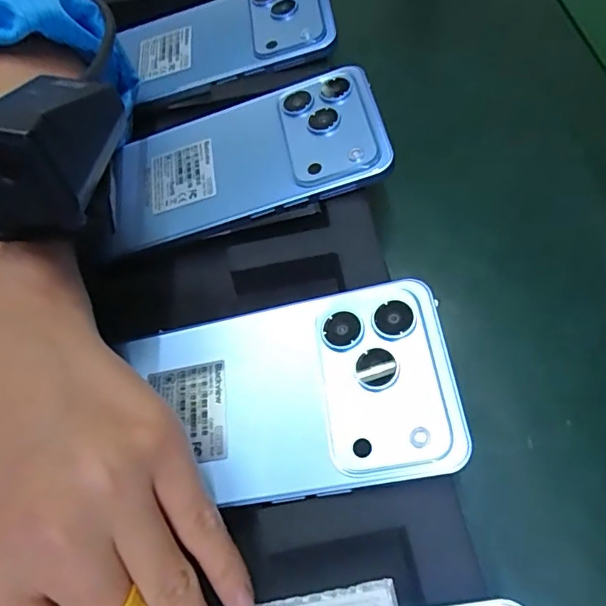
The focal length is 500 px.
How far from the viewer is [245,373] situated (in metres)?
0.205

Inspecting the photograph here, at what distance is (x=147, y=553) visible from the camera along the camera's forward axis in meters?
0.144

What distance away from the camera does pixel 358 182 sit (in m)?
0.235

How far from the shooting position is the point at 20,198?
146mm

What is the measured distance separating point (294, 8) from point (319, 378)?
22.9 cm

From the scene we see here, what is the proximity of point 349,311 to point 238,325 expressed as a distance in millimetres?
49

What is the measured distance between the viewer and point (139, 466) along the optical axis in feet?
0.469

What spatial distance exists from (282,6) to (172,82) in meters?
0.081

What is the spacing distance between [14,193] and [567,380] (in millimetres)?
226

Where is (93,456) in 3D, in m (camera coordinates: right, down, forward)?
(-0.057, 0.042, 0.137)

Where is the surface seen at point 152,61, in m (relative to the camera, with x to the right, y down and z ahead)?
(-0.095, -0.152, 0.315)

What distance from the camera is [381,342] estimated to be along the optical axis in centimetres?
19.2

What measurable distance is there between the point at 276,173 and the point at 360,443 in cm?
13.7

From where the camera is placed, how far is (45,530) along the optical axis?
0.129 m

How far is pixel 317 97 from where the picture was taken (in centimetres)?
26.0

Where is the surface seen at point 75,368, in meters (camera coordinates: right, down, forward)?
(-0.069, 0.020, 0.152)

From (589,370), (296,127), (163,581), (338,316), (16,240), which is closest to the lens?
(163,581)

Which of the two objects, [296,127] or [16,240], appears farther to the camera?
[296,127]

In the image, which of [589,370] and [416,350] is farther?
[589,370]

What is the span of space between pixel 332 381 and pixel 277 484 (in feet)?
0.138

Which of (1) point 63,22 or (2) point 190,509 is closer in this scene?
(2) point 190,509

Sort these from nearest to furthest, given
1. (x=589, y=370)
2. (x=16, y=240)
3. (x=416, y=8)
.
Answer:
1. (x=16, y=240)
2. (x=589, y=370)
3. (x=416, y=8)

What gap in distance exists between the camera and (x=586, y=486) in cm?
20.4
